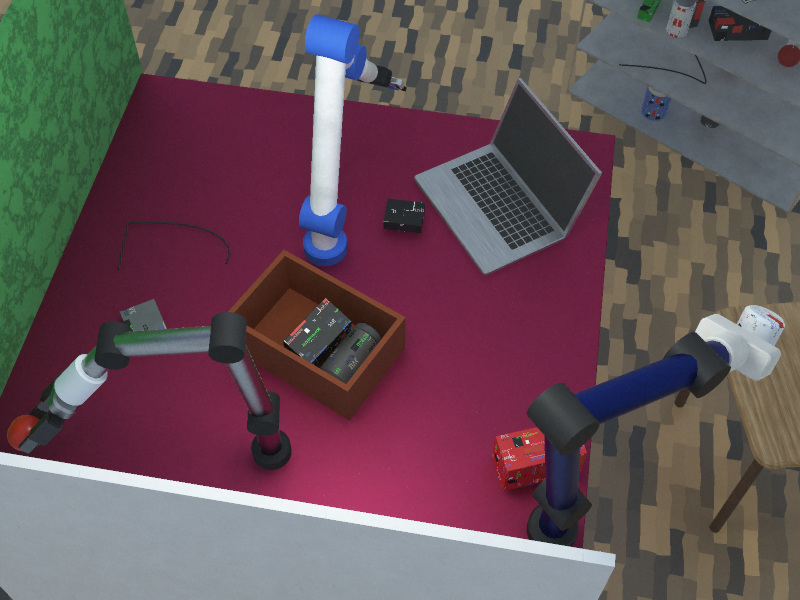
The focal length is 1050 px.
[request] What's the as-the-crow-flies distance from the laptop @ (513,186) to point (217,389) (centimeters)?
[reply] 82 cm
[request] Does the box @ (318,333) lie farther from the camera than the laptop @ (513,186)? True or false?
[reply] false
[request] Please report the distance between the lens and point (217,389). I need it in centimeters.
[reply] 212 cm
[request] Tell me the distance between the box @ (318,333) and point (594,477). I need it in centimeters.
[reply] 118 cm
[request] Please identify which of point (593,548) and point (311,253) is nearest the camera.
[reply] point (311,253)
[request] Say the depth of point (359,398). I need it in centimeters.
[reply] 207 cm
